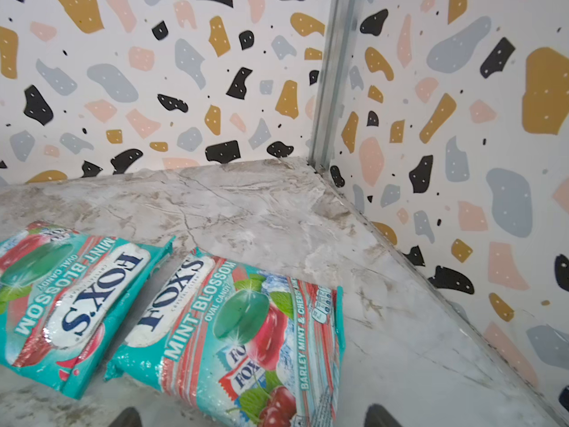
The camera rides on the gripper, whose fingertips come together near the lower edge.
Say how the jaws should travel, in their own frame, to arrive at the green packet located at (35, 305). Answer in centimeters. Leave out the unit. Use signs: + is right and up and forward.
[-14.6, -3.6, 10.6]
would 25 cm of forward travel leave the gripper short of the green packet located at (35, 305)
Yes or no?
No.
